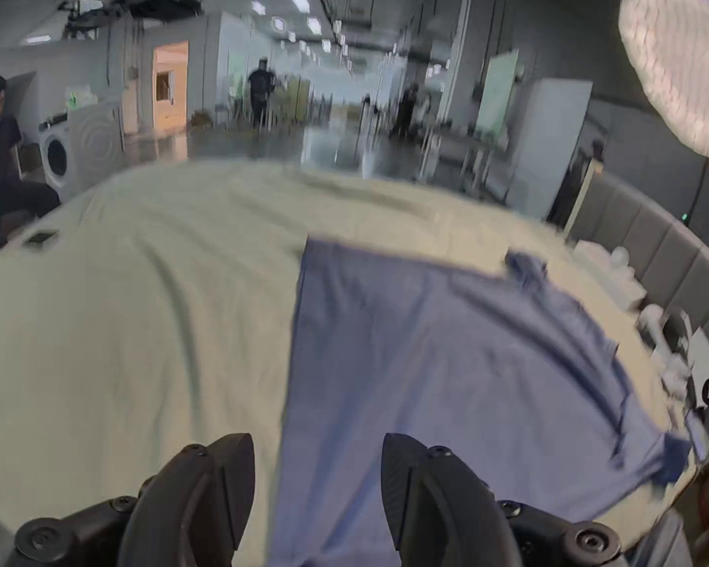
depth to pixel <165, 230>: 18.0in
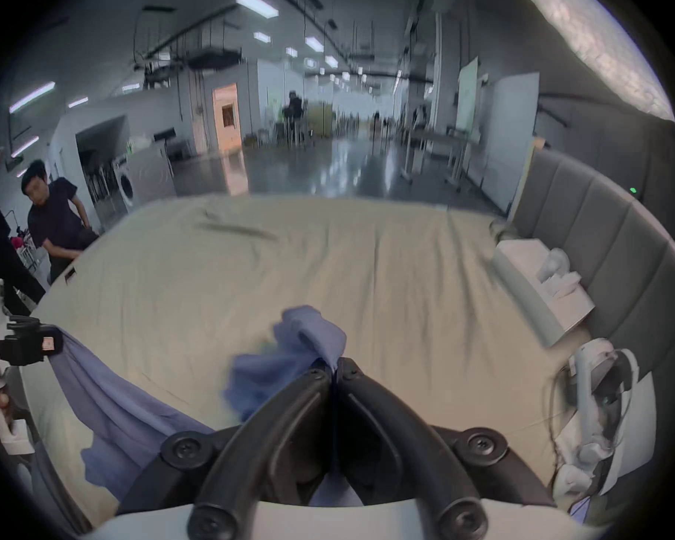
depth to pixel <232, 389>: 9.6in
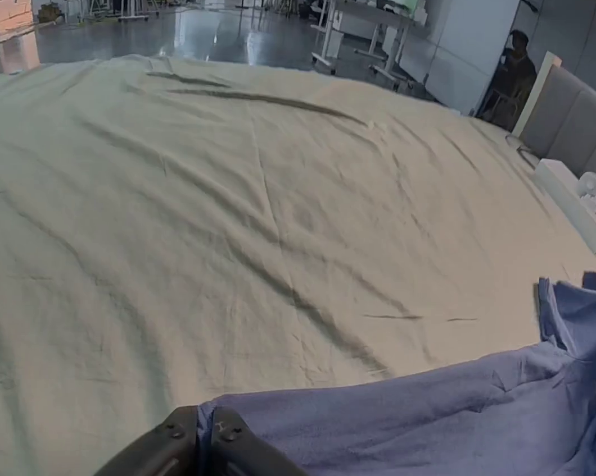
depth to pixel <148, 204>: 12.0in
